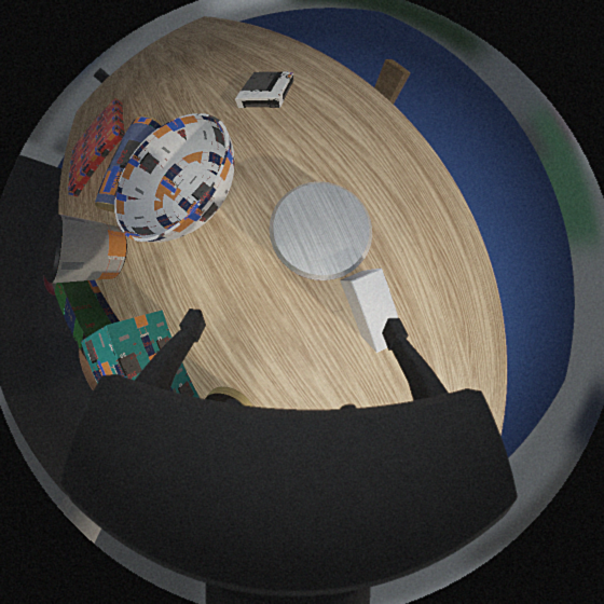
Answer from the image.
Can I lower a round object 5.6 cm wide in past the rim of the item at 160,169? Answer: yes
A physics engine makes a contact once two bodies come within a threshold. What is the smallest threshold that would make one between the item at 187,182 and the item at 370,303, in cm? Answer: approximately 11.8 cm
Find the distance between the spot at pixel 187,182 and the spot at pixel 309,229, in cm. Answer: approximately 15.9 cm
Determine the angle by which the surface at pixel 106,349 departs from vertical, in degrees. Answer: approximately 90 degrees
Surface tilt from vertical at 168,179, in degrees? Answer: approximately 37 degrees
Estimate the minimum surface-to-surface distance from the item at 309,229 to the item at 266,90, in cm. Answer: approximately 14.0 cm
